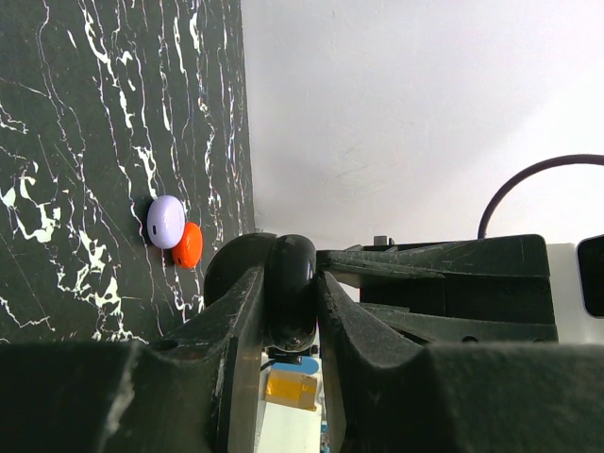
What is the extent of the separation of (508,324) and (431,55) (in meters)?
0.60

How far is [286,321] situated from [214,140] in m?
0.42

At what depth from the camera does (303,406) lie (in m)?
1.03

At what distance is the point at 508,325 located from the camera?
0.585 ft

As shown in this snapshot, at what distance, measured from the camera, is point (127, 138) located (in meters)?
0.29

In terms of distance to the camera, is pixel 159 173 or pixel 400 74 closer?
pixel 159 173

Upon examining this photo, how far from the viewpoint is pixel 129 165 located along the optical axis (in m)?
0.30

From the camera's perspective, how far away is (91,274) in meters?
0.25

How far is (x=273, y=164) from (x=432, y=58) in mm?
356

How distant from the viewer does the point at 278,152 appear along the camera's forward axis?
75.7cm

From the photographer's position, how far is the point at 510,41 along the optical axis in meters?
0.62

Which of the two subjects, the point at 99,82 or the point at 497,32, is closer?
the point at 99,82

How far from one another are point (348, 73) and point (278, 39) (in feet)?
0.46

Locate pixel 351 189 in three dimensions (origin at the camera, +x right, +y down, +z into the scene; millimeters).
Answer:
(118, -84, 781)

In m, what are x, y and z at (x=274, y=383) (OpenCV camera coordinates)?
(-0.061, 0.443, 1.058)

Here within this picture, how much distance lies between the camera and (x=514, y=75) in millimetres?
642

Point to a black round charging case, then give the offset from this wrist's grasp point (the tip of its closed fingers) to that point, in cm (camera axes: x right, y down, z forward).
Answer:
[293,293], offset (0.1, 0.4, -1.6)

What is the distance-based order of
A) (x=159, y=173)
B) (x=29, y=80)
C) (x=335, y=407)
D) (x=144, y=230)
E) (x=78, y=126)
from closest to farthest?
(x=335, y=407) < (x=29, y=80) < (x=78, y=126) < (x=144, y=230) < (x=159, y=173)
